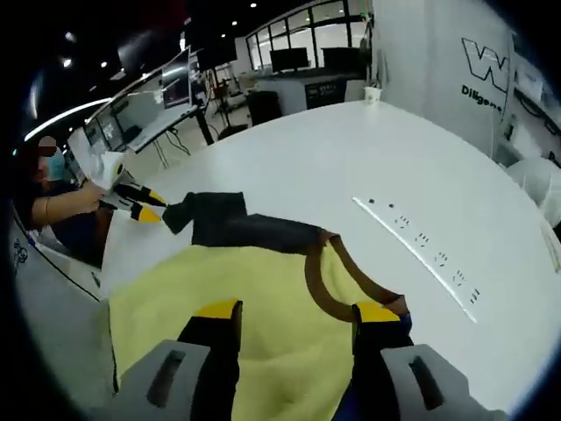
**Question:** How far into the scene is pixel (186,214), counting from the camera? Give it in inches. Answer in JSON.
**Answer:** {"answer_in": 9.7}

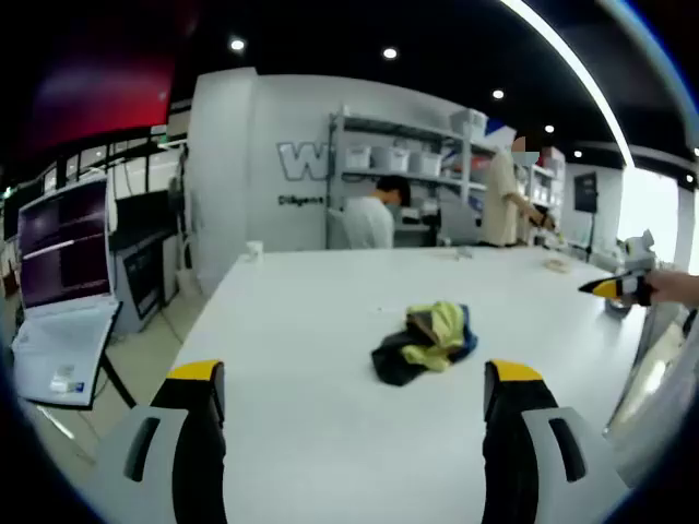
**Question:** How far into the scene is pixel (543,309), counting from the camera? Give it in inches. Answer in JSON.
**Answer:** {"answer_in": 23.0}

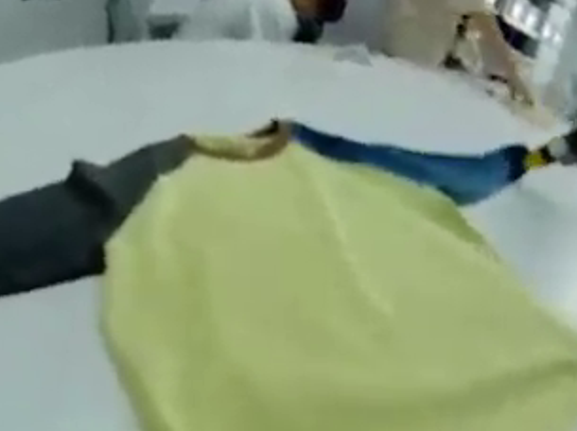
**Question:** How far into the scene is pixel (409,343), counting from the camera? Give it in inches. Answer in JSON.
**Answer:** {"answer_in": 10.0}

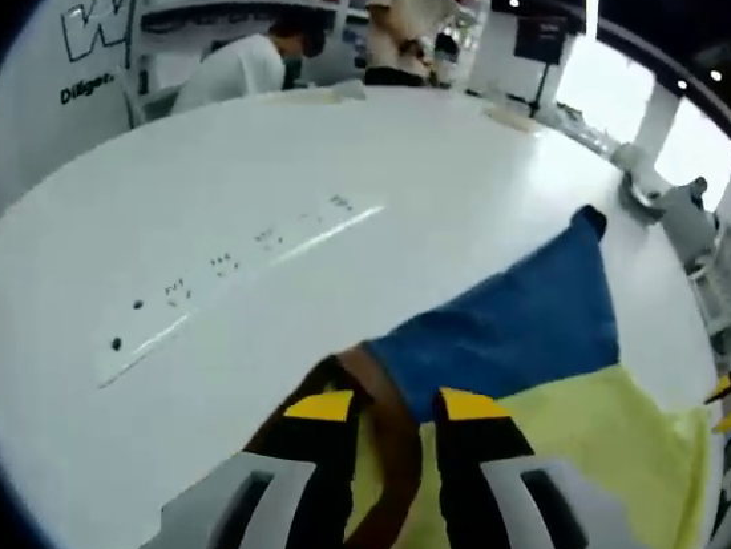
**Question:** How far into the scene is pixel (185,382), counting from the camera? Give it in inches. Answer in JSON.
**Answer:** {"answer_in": 5.2}

